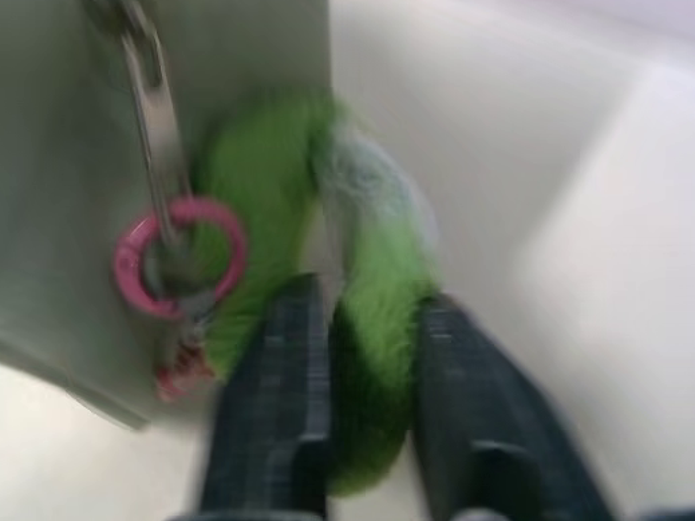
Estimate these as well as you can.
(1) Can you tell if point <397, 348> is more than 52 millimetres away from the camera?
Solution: yes
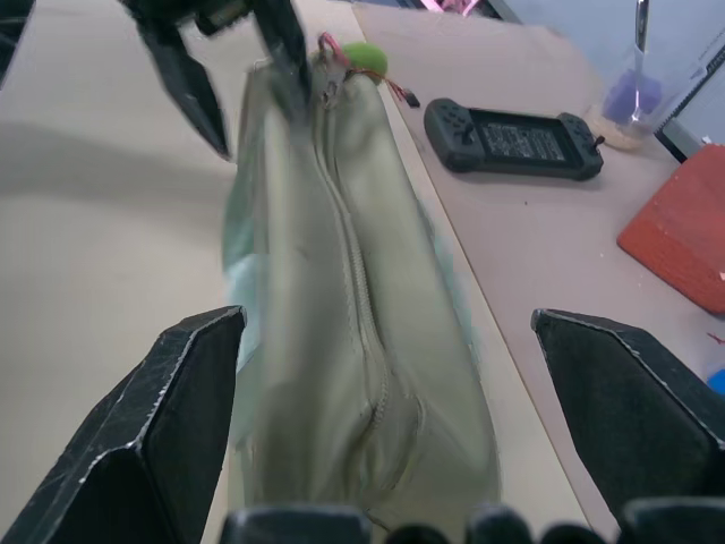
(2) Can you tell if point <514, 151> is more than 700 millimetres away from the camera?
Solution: no
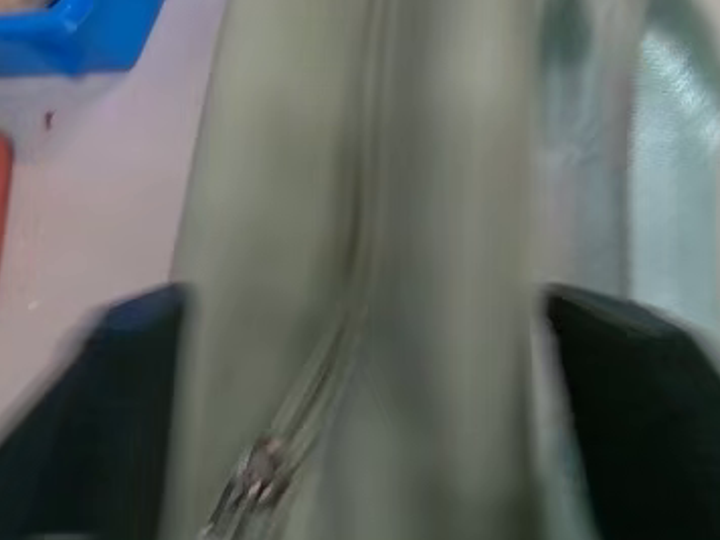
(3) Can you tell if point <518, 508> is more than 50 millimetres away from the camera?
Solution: yes
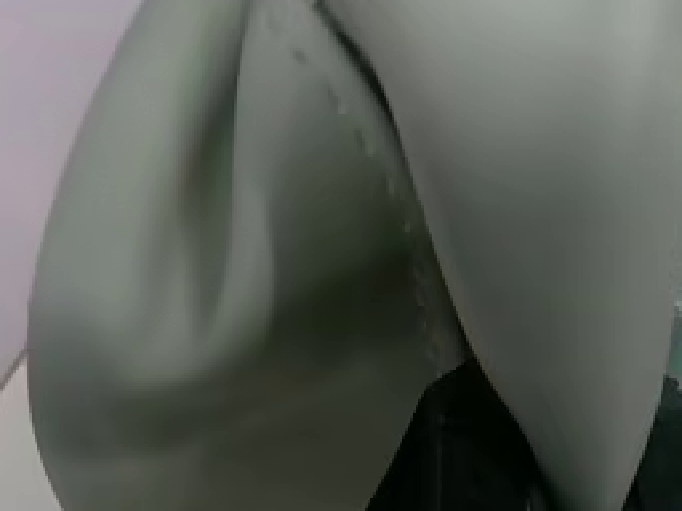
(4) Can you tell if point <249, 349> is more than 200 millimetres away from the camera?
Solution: no
